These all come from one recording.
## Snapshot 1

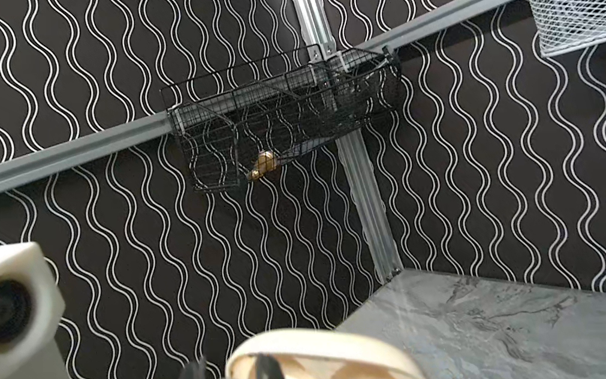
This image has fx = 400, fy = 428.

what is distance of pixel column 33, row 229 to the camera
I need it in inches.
18.0 in
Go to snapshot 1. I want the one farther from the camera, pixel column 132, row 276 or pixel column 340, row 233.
Pixel column 340, row 233
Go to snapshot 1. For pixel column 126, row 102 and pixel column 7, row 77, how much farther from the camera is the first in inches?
4.1 in
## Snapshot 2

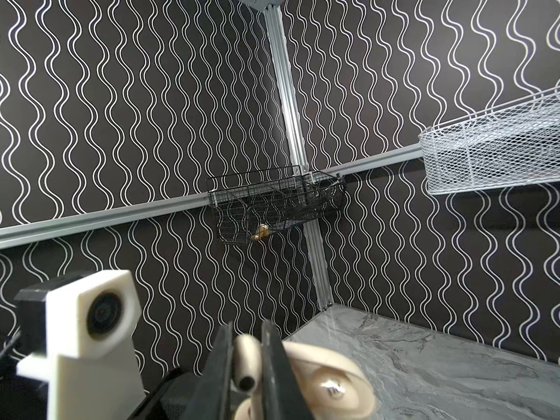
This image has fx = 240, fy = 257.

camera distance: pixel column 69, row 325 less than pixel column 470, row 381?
Yes
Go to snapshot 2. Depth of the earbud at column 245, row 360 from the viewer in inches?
2.9 in
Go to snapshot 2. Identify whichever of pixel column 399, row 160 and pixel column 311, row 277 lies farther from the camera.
Pixel column 311, row 277
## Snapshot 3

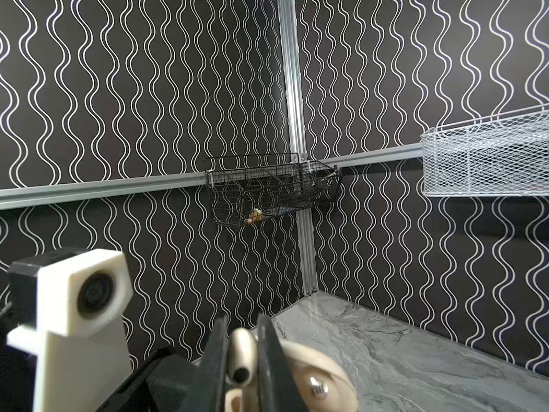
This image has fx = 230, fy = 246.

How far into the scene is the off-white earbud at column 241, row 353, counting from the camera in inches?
2.9 in
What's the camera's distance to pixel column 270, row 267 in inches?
29.3 in
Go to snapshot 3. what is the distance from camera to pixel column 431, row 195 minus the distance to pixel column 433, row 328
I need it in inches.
-5.9 in
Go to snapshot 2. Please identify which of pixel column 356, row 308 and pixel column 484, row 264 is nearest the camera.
Pixel column 484, row 264
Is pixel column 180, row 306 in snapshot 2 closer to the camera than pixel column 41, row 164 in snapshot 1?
No
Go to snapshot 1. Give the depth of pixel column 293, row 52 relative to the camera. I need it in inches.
30.1 in
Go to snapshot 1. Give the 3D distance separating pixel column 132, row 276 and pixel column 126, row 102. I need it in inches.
9.1 in
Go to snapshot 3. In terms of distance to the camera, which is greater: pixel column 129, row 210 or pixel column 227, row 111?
Pixel column 227, row 111
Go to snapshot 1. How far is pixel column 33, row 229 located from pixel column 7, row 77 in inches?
7.2 in
